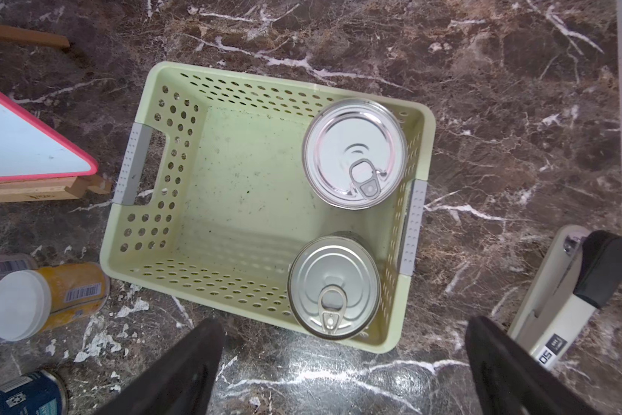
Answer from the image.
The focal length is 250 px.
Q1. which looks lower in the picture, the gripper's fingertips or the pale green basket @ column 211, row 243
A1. the gripper's fingertips

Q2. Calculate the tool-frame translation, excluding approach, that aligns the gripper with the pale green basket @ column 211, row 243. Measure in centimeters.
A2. 16.8 cm left / 11.6 cm down

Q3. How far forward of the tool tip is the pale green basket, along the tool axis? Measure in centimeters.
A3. about 19.8 cm

